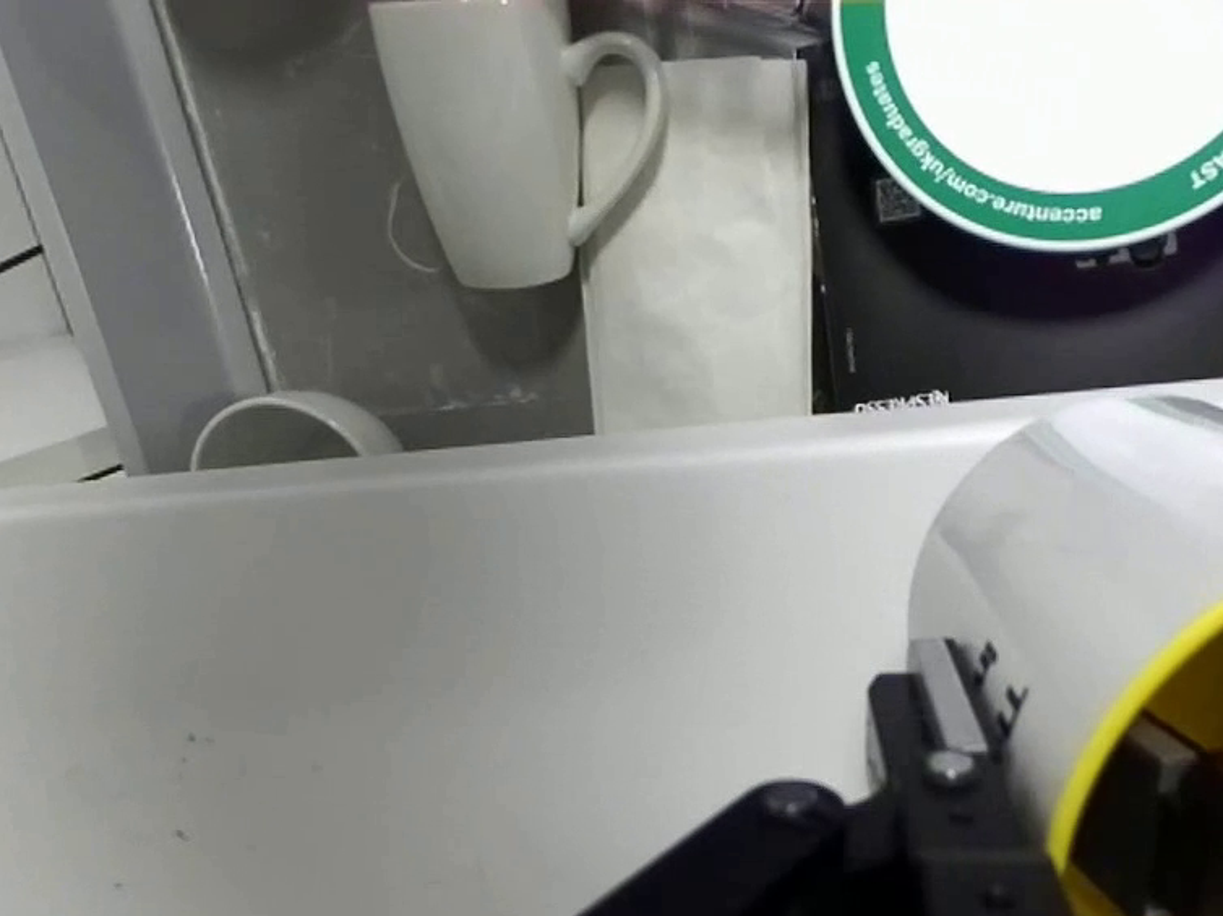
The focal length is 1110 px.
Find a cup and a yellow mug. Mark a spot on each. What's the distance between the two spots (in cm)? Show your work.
Cup: at (485, 70), depth ≈ 39.2 cm
Yellow mug: at (1191, 569), depth ≈ 12.3 cm
Gap across the image ≈ 23.3 cm
Depth gap = 39.2 − 12.3 = 26.9 cm
Distance = √(gap across the image² + depth gap²) = √(23.3² + 26.9²) = 35.6 cm
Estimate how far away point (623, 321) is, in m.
0.464
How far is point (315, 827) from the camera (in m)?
0.362
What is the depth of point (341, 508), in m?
0.316
